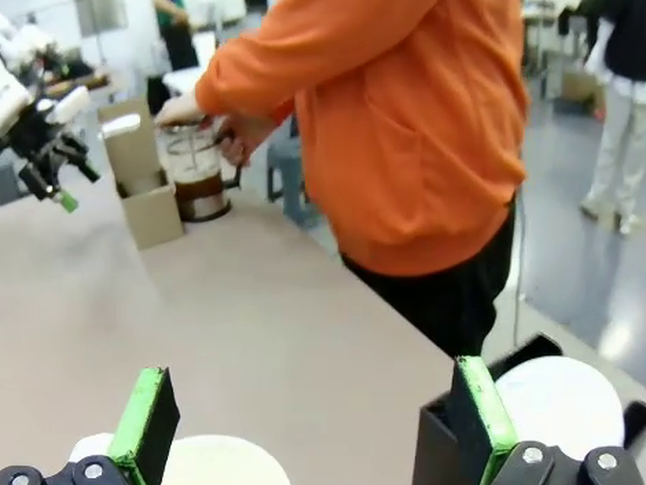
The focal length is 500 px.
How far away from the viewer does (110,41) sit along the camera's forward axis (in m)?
5.47

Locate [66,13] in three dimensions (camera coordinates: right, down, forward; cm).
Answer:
(-305.4, -281.3, 506.6)

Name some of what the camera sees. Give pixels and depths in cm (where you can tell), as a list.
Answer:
- amber-brown drink [198, 187]: 81.4 cm
- carrier [149, 182]

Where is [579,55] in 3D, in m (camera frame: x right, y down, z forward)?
(2.407, -1.720, 4.016)

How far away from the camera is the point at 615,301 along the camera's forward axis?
192.0 cm

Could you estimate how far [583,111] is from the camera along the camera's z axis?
4.23 m

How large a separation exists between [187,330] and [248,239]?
21.8 cm

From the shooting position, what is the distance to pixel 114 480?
0.274 ft

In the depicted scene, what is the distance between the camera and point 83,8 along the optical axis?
5.13 metres

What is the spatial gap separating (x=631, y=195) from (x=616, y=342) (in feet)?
3.27

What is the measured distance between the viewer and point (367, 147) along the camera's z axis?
0.61 m

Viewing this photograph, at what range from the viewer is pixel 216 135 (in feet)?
2.67

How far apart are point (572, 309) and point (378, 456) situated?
1.82m

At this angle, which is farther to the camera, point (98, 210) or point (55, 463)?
point (98, 210)

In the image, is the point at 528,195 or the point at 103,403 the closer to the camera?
the point at 103,403

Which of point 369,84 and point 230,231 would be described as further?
point 230,231

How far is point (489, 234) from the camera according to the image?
66.1 cm

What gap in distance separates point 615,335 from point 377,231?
1.60 meters
